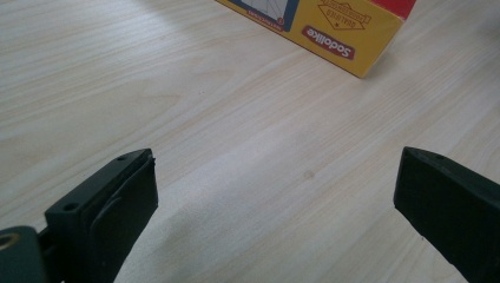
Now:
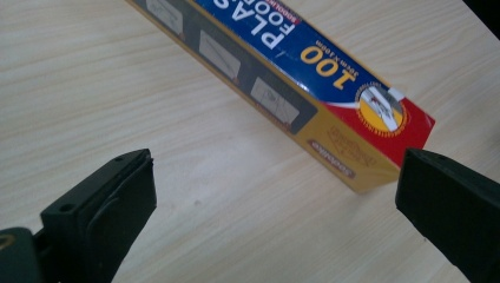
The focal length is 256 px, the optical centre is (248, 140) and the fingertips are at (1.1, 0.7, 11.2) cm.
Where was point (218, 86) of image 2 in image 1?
[210, 3]
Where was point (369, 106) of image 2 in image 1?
out of view
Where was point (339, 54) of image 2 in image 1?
out of view
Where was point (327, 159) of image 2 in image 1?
[324, 45]
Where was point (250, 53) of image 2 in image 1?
out of view
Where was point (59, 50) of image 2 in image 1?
out of view
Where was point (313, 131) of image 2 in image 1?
[305, 13]
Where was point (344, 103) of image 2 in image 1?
out of view
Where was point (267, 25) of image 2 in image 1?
out of view
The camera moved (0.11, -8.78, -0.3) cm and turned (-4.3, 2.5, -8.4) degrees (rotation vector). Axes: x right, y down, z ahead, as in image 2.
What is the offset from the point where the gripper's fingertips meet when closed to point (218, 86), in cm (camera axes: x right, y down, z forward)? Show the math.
In image 1: (210, 3)
Lens distortion: small
Without the rotation = (210, 3) rotated by (4.3, -2.5, 8.4) degrees = (220, -29)
Shift in y = -29 - 86 = -115 px
Pixels from centre = -29 - 140 = -169 px
Depth = (focal length * move down - pixels from centre * move ahead) / shift = (256 * (-8.78) - (-169) * (-0.3)) / (-115) = (-2247.68 - 50.7) / (-115) = -2298.38 / (-115) = 20.0 cm
Right of the camera = (x - centre x) * depth / focal length = (218 - 248) * 20.0 / 256 = -2.3 cm
Down from the camera = (y - centre y) * depth / focal length = (86 - 140) * 20.0 / 256 = -4.2 cm
From the fingertips = (right, down, depth) - fingertips = (-2.3, -4.2, 20.0) - (1.1, 0.7, 11.2) = (-3.4, -4.9, 8.8) cm
Between the fingers? no
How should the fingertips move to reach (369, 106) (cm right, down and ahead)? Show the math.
In image 1: out of view, so can't triangulate
Depth by eye ~ 15.6 cm
Right of the camera = (x - centre x) * depth / focal length = (369 - 248) * 15.6 / 256 = 7.4 cm
Down from the camera = (y - centre y) * depth / focal length = (106 - 140) * 15.6 / 256 = -2.1 cm
From the fingertips = (right, down, depth) - fingertips = (7.4, -2.1, 15.6) - (1.1, 0.7, 11.2) = (6.3, -2.8, 4.4) cm
Between the fingers? no
